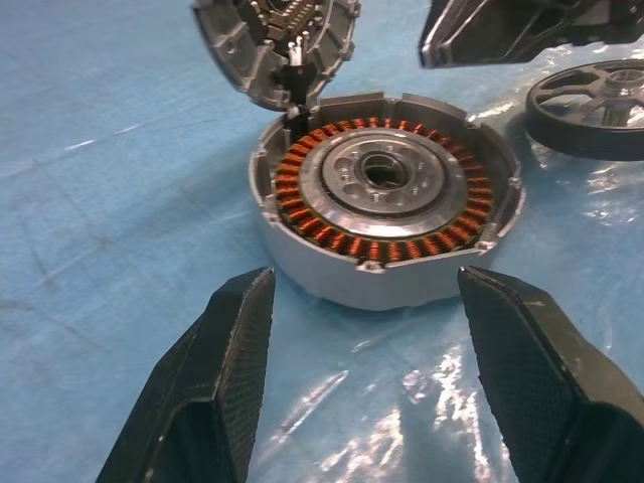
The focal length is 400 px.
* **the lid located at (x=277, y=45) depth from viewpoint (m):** 0.147
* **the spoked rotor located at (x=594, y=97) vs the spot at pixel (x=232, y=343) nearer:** spot at pixel (x=232, y=343)
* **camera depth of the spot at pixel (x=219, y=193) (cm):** 18.1
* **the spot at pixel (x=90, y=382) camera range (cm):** 12.6
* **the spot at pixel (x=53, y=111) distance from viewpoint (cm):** 23.0
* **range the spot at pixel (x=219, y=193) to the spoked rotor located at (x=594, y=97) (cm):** 18.7
